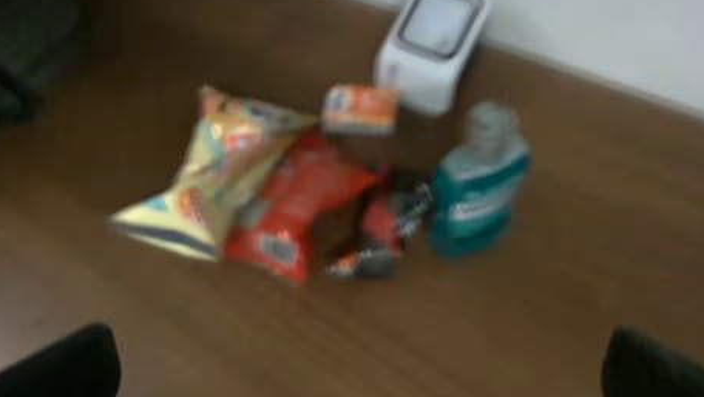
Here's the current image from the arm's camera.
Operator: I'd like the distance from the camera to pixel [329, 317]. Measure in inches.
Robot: Somewhere near 18.1in.
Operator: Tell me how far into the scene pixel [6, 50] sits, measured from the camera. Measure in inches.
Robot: Estimated at 22.7in.
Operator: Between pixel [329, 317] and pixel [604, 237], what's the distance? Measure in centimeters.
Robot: My estimate is 27.0cm.
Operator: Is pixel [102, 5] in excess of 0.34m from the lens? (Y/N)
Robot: Y
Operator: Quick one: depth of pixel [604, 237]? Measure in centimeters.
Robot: It's roughly 47.5cm from the lens.
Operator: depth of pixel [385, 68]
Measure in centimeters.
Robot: 55.2cm or so.
